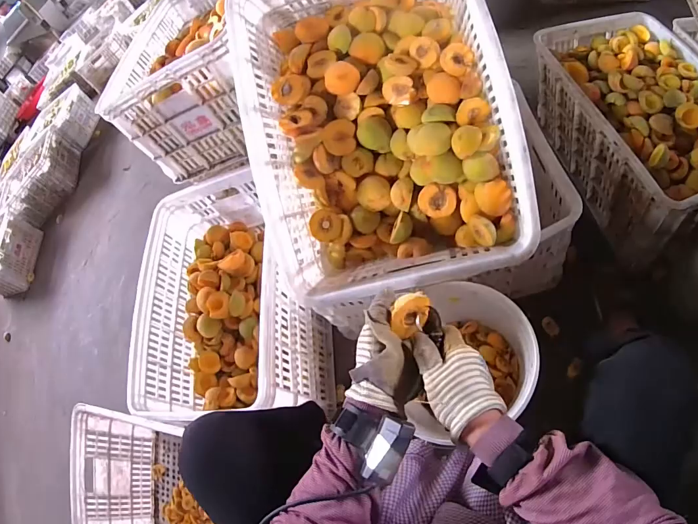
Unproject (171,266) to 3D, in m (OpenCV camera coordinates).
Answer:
(-0.435, 0.010, 0.920)

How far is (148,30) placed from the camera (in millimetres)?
830

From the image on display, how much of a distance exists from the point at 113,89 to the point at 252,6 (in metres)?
0.389

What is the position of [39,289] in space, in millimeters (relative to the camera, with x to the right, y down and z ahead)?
(-1638, 135, 1646)

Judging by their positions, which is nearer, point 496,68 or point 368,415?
point 368,415

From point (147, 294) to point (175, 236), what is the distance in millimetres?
190

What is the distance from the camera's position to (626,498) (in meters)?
0.250

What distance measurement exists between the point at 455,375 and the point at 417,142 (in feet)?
1.178

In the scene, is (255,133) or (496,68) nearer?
(496,68)

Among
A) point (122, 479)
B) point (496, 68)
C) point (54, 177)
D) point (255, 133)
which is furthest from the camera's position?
point (54, 177)

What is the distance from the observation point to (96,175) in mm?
1718

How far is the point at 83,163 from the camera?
1890mm

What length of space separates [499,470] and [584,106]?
648 millimetres

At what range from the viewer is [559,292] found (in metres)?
0.763

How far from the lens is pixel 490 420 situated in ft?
1.166

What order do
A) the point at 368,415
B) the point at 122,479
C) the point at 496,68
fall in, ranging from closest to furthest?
the point at 368,415 < the point at 496,68 < the point at 122,479

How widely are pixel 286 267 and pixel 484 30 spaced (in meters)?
0.424

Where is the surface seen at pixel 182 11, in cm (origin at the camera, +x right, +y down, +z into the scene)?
(-50.8, -71.8, 94.0)

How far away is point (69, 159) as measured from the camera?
1832 millimetres

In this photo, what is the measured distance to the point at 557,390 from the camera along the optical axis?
711 mm

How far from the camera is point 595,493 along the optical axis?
265 mm

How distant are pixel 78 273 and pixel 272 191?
140.9 cm
